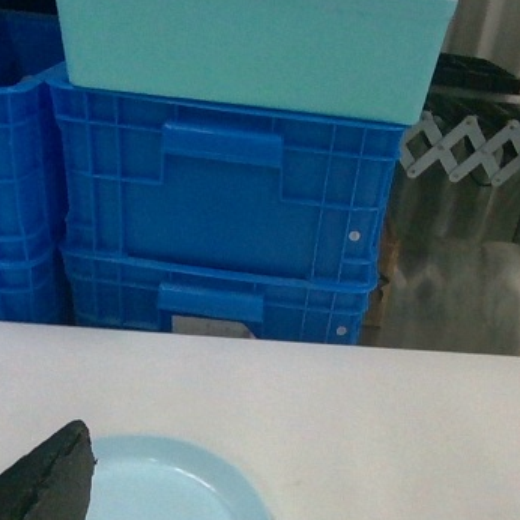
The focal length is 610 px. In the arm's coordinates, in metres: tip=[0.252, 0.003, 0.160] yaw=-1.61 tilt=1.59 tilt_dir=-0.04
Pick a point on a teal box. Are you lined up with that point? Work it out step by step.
Teal box: at (248, 35)
Spot straight below the gripper: below the image
Offset right in the image ≈ -0.051 m
Offset up in the image ≈ 0.438 m
Image right, in the arm's axes = (cos(yaw), sin(yaw)) = (cos(-1.61), sin(-1.61)) = (-0.039, -0.999)
Image up, in the arm's axes = (-sin(yaw), cos(yaw)) = (0.999, -0.039)
Move = offset right * image right + offset up * image up = -0.051 * (-0.039, -0.999) + 0.438 * (0.999, -0.039) = (0.440, 0.034) m
Target = tip + move = (0.252, 0.003) + (0.440, 0.034) = (0.692, 0.037) m
Distance to move = sqrt(0.440^2 + 0.034^2) = 0.441 m
Lined up (within 0.02 m)? 0.441 >= 0.02, so no
